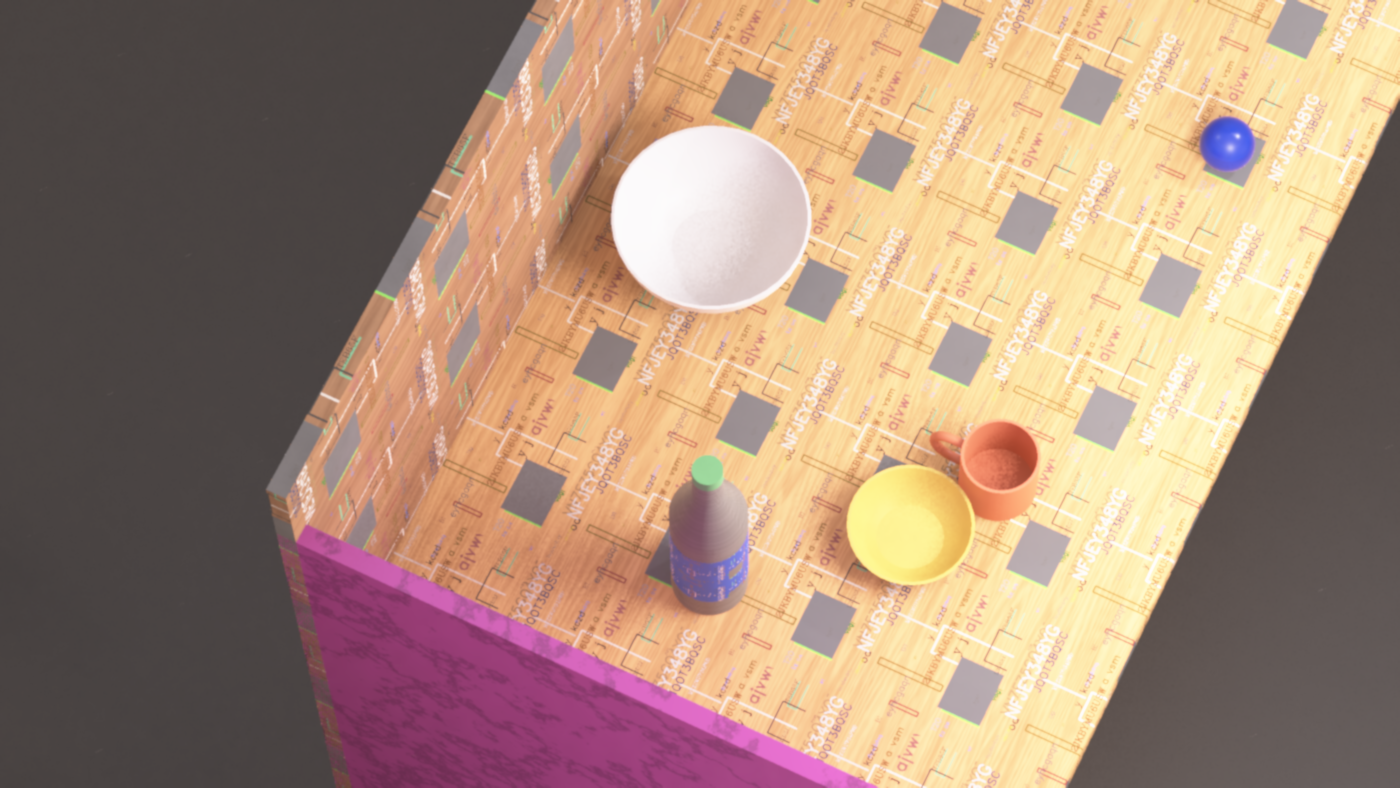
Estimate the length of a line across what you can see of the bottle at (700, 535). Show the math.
Actual size ≈ 7.4 cm
Opposite edges: (669, 535), (747, 535)
Size in pixels = 747 − 669 = 78 px
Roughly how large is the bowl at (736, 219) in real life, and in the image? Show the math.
Actual size ≈ 19.8 cm
Opposite edges: (612, 219), (810, 219)
Size in pixels = 810 − 612 = 198 px
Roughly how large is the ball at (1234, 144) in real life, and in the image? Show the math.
Actual size ≈ 5.6 cm
Opposite edges: (1199, 144), (1255, 144)
Size in pixels = 1255 − 1199 = 56 px
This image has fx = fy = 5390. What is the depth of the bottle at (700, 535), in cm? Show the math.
Distance = focal length × actual size ÷ size in pixels = 5390 × 7.4 ÷ 78 = 511.4 cm
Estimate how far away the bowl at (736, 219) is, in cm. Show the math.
Distance = focal length × actual size ÷ size in pixels = 5390 × 19.8 ÷ 198 = 539.0 cm
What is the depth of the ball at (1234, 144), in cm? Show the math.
Distance = focal length × actual size ÷ size in pixels = 5390 × 5.6 ÷ 56 = 539.0 cm
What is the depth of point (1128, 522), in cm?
531.8
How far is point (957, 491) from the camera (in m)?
5.294
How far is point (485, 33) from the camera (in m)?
6.496
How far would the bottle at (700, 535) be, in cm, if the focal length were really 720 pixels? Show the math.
Distance = focal length × actual size ÷ size in pixels = 720 × 7.4 ÷ 78 = 68.3 cm
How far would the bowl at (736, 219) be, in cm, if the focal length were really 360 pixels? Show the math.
Distance = focal length × actual size ÷ size in pixels = 360 × 19.8 ÷ 198 = 36.0 cm
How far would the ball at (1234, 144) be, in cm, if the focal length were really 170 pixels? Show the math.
Distance = focal length × actual size ÷ size in pixels = 170 × 5.6 ÷ 56 = 17.0 cm
